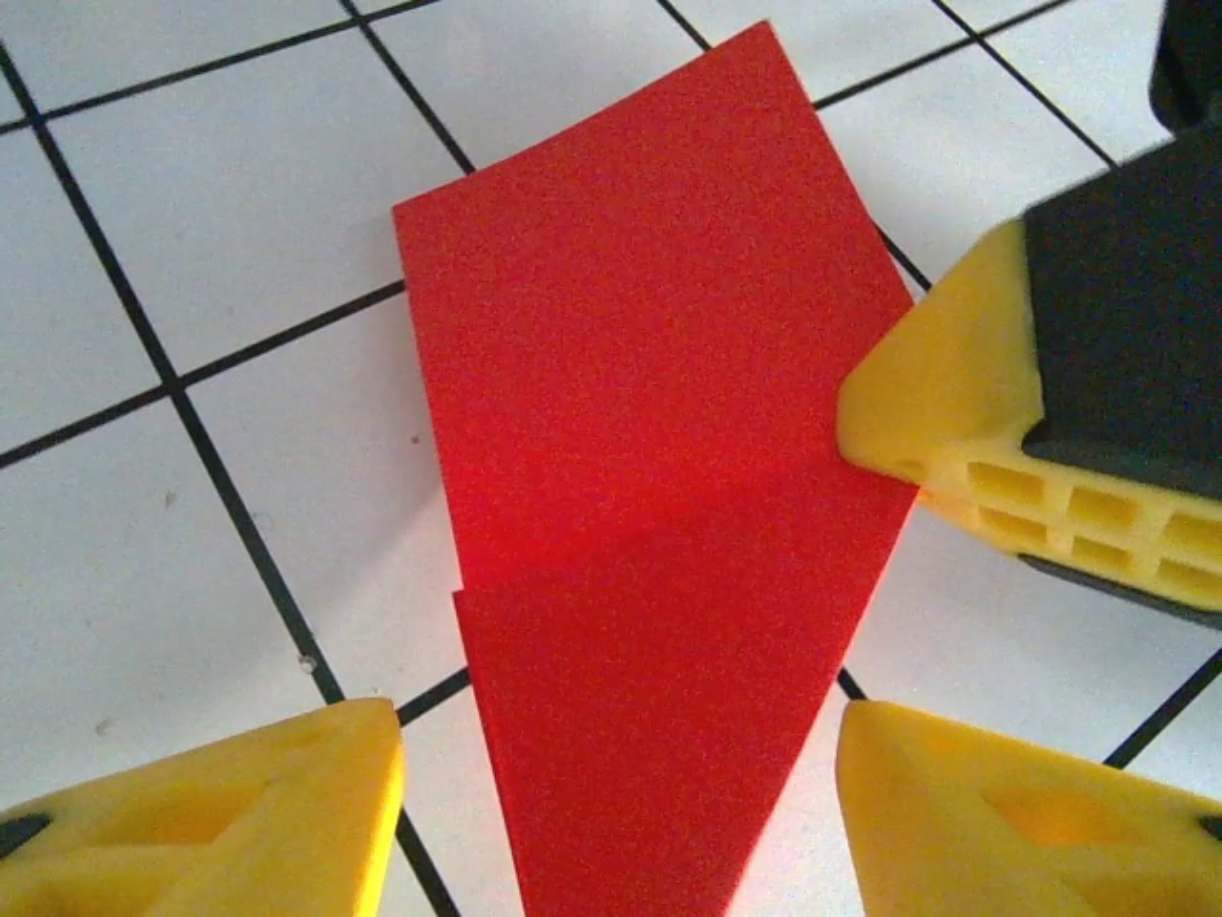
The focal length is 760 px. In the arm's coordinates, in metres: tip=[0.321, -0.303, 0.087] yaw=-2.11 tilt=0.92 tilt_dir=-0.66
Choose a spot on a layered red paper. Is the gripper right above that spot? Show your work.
Layered red paper: at (652, 295)
Where the gripper would land: (601, 749)
Error right in the picture ≈ 0.011 m
Error up in the picture ≈ 0.087 m
Picture right, in the arm's axes = (cos(yaw), sin(yaw)) = (cos(-2.11), sin(-2.11)) = (-0.513, -0.858)
Picture up, in the arm's axes = (-sin(yaw), cos(yaw)) = (0.858, -0.513)
Move = error right * picture right + error up * picture up = 0.011 * (-0.513, -0.858) + 0.087 * (0.858, -0.513) = (0.069, -0.054) m
New position = tip + move = (0.321, -0.303) + (0.069, -0.054) = (0.390, -0.357) m
Length of the move = sqrt(0.069^2 + (-0.054)^2) = 0.088 m
Lined up (within 0.02 m)? 0.088 >= 0.02, so no
